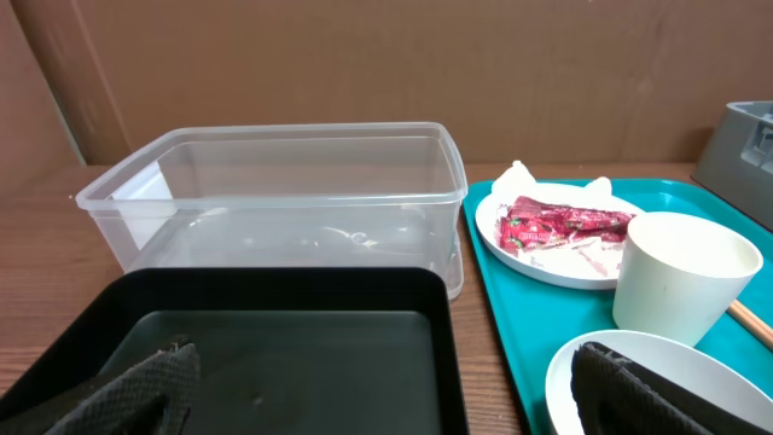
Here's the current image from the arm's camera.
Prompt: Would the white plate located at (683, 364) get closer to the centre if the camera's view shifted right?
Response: Yes.

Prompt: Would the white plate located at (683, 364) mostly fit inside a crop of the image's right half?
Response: Yes.

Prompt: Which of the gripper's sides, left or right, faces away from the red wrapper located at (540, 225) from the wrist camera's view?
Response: Left.

